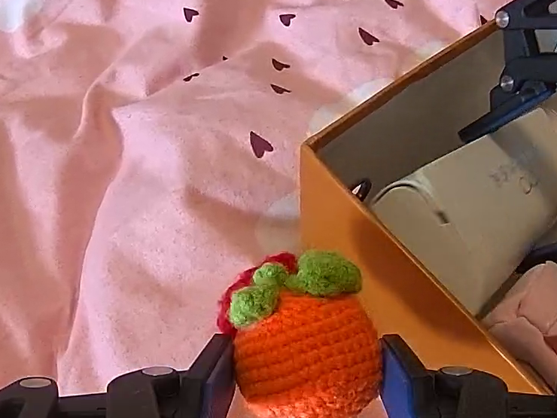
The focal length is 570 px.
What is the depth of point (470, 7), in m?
0.341
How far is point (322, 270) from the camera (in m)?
0.132
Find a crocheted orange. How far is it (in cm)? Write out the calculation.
Position in the image: (308, 355)
Edge pixels: (235, 361), (371, 323)
Size in pixels = √((371 - 235)² + (361 - 323)²) = 141 px
Actual size ≈ 3.3 cm
Depth = focal length · actual size / size in pixels = 570 · 3.3 / 141 = 13.3 cm
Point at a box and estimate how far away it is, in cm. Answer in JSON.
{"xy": [408, 124], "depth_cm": 23.9}
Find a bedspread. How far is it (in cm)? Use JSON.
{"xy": [15, 93], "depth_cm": 33.2}
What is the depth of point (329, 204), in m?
0.201
